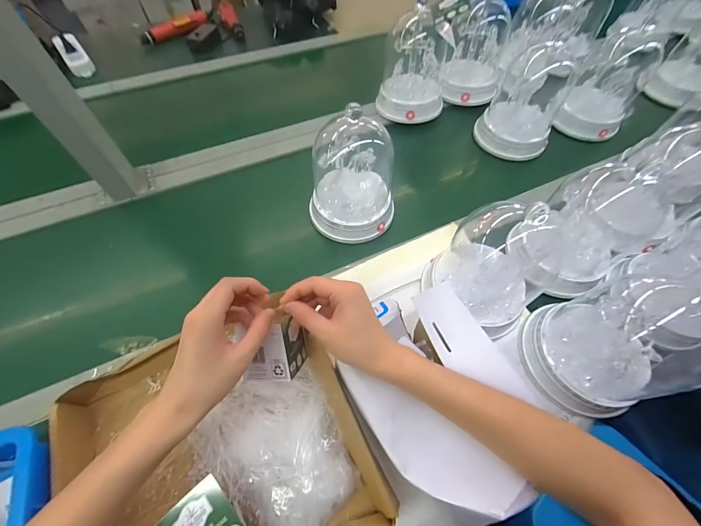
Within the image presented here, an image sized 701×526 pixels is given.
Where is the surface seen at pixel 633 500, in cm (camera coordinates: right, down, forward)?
(24.0, 20.1, 26.4)

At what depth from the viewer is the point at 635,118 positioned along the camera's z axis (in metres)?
0.797

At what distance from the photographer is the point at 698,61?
28.32 inches

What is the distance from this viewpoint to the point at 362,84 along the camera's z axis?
3.539 ft

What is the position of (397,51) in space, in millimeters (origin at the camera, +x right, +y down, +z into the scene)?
(100, -445, 658)

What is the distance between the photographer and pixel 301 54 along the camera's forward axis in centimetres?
96.0

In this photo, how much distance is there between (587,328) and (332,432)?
350 mm

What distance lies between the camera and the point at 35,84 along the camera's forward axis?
1.327 ft

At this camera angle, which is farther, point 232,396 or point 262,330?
point 232,396

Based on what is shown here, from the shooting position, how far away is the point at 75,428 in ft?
1.207

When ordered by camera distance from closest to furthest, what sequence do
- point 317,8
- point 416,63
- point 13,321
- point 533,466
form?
point 533,466 < point 416,63 < point 317,8 < point 13,321

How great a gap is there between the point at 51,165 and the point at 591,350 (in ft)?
4.347

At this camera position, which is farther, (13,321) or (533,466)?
(13,321)

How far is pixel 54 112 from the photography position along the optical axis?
0.440 meters

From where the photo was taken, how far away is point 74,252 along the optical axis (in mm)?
1356

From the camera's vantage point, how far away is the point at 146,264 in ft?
5.672

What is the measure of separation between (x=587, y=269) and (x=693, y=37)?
0.690 m

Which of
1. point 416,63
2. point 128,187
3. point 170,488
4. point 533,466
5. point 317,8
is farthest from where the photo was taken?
point 317,8

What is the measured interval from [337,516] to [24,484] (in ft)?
1.006

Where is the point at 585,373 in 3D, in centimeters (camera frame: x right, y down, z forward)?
(29.6, 13.9, 39.2)

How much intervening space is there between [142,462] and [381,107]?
722 millimetres

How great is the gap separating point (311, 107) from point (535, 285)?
957mm

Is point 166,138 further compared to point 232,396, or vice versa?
point 166,138
